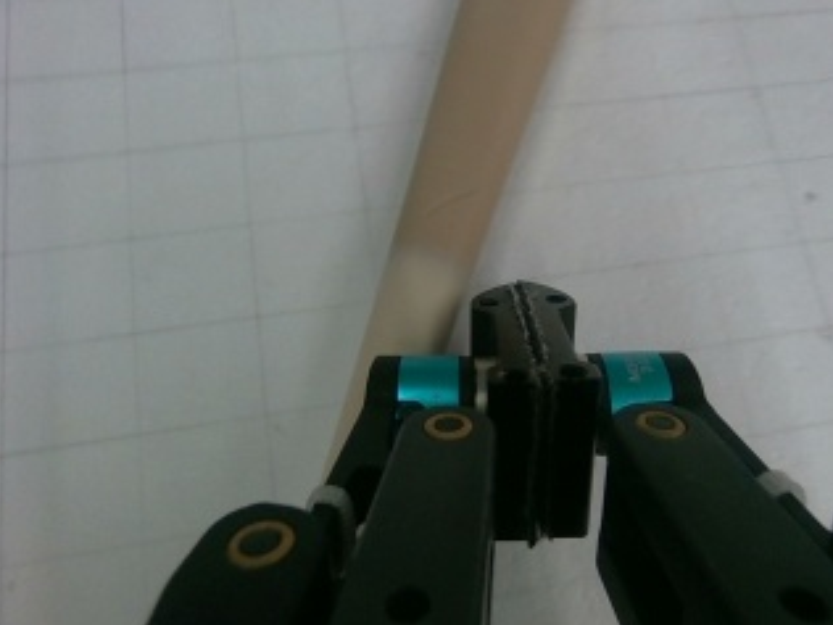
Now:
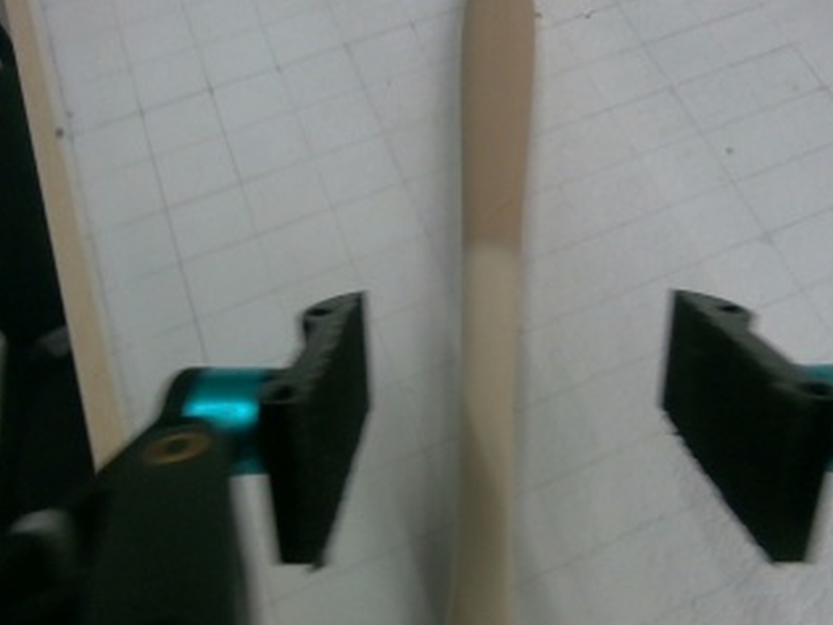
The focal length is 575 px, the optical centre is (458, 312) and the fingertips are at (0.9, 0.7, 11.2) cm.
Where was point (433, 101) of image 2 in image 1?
[426, 23]
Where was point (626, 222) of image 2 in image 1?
[643, 262]
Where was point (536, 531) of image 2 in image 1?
out of view
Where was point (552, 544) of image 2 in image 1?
out of view
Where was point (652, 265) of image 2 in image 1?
[664, 331]
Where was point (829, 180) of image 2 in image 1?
out of view
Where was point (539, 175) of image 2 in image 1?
[541, 166]
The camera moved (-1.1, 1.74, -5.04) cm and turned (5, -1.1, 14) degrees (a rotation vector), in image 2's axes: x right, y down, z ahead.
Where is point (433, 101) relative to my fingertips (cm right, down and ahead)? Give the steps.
Same point in image 1: (426, 23)
Lens distortion: small
Without the rotation = (426, 23) rotated by (-5, 1.1, -14) degrees = (378, 98)
Disparity in x = 378 - 433 = -55 px
Pixels from centre = 378 - 458 = -80 px
Depth = (focal length · move right - pixels from centre · move ahead) / disparity = (575 · (-1.1) - (-80) · (-5.04)) / (-55) = (-632.5 - 403.2) / (-55) = -1035.7 / (-55) = 18.8 cm
Right of the camera = (x - centre x) · depth / focal length = (433 - 458) · 18.8 / 575 = -0.8 cm
Down from the camera = (y - centre y) · depth / focal length = (101 - 312) · 18.8 / 575 = -6.9 cm
Offset = (right, down, depth) - fingertips = (-0.8, -6.9, 18.8) - (0.9, 0.7, 11.2) = (-1.7, -7.6, 7.6) cm
Between the fingers? no
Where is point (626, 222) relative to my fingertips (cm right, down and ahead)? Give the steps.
Same point in image 1: (643, 262)
Lens distortion: small
Without the rotation = (643, 262) rotated by (-5, 1.1, -14) degrees = (642, 267)
Disparity in y = 267 - 222 = 45 px
Pixels from centre = 267 - 312 = -45 px
Depth = (focal length · move down - pixels from centre · move ahead) / disparity = (575 · 1.74 - (-45) · (-5.04)) / 45 = (1000.5 - 226.8) / 45 = 773.7 / 45 = 17.2 cm
Right of the camera = (x - centre x) · depth / focal length = (626 - 458) · 17.2 / 575 = 5.0 cm
Down from the camera = (y - centre y) · depth / focal length = (222 - 312) · 17.2 / 575 = -2.7 cm
Offset = (right, down, depth) - fingertips = (5.0, -2.7, 17.2) - (0.9, 0.7, 11.2) = (4.1, -3.4, 6.0) cm
Between the fingers? no
